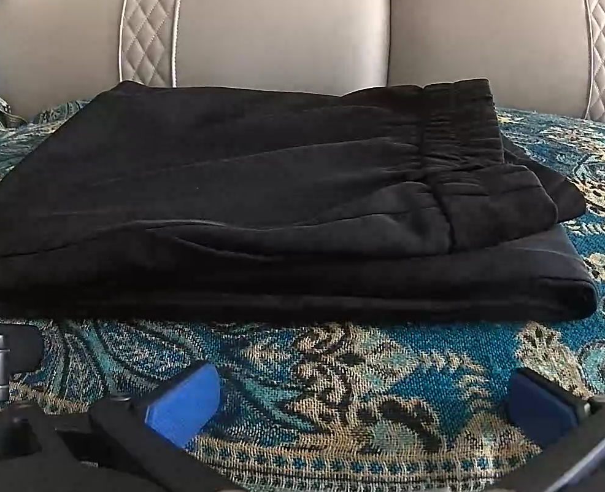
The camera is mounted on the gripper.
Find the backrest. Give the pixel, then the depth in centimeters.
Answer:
(385, 28), 56.5 centimetres
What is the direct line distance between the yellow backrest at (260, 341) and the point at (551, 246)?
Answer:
I don't see any yellow backrest in this image.
